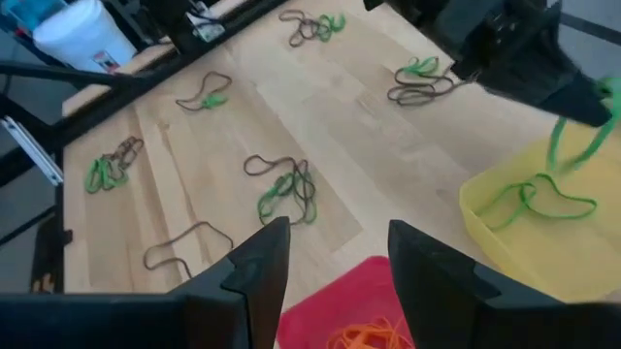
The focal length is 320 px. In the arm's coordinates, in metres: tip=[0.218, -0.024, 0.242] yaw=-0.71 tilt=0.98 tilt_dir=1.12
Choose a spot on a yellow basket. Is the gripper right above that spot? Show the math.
Yellow basket: at (559, 255)
Where the gripper would land: (414, 325)
Gap right in the image: about 0.144 m
Gap up in the image: about 0.054 m
Image right, in the arm's axes = (cos(yaw), sin(yaw)) = (cos(-0.71), sin(-0.71)) = (0.758, -0.652)
Image up, in the arm's axes = (-sin(yaw), cos(yaw)) = (0.652, 0.758)
Move = gap right * image right + gap up * image up = 0.144 * (0.758, -0.652) + 0.054 * (0.652, 0.758) = (0.144, -0.053) m
New position = tip + move = (0.218, -0.024) + (0.144, -0.053) = (0.362, -0.077) m
Length of the move = sqrt(0.144^2 + (-0.053)^2) = 0.153 m
Lined up (within 0.02 m)? 0.153 >= 0.02, so no
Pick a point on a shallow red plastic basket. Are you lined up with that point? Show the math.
Shallow red plastic basket: at (359, 300)
Where the gripper would land: (414, 325)
Gap right in the image: about -0.050 m
Gap up in the image: about 0.024 m
Image right, in the arm's axes = (cos(yaw), sin(yaw)) = (cos(-0.71), sin(-0.71)) = (0.758, -0.652)
Image up, in the arm's axes = (-sin(yaw), cos(yaw)) = (0.652, 0.758)
Move = gap right * image right + gap up * image up = -0.050 * (0.758, -0.652) + 0.024 * (0.652, 0.758) = (-0.022, 0.051) m
New position = tip + move = (0.218, -0.024) + (-0.022, 0.051) = (0.196, 0.027) m
Length of the move = sqrt((-0.022)^2 + 0.051^2) = 0.056 m
Lined up (within 0.02 m)? 0.056 >= 0.02, so no
